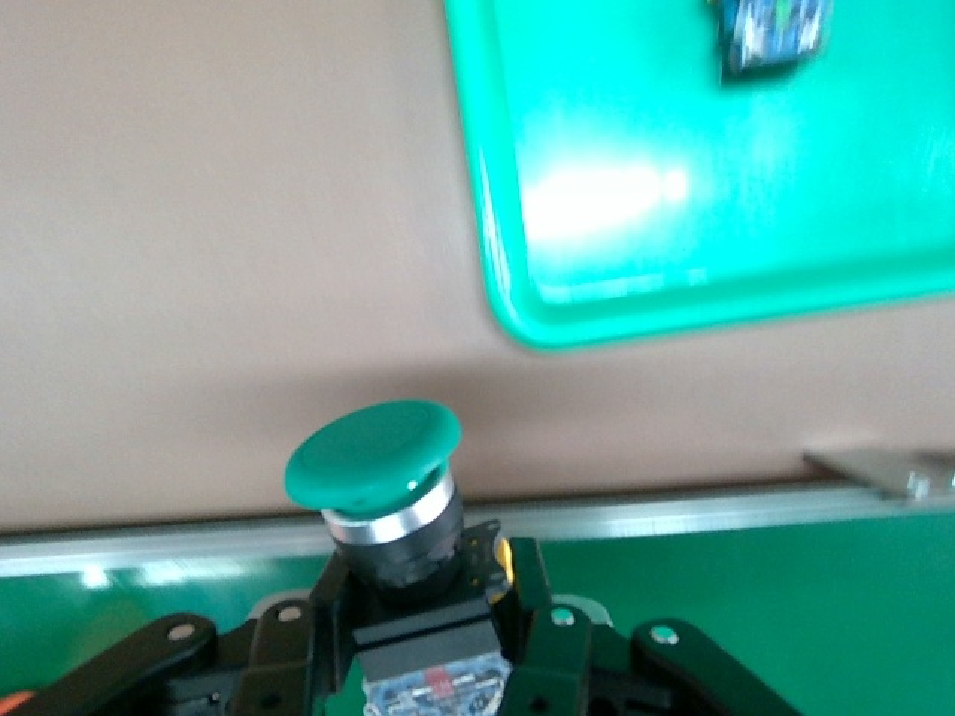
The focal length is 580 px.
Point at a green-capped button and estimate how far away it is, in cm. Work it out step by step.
Position in the image: (373, 461)
Endpoints: (287, 490), (459, 433)
Apparent span = √((459 − 287)² + (490 − 433)²) = 181 px
Physical span ≈ 3.9 cm
Depth = focal length × physical span / apparent span = 580 × 3.9 / 181 = 12.5 cm
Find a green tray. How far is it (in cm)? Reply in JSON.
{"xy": [654, 200], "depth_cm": 26.3}
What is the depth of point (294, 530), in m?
0.23
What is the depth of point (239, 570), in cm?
22.5
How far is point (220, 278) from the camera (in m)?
0.28
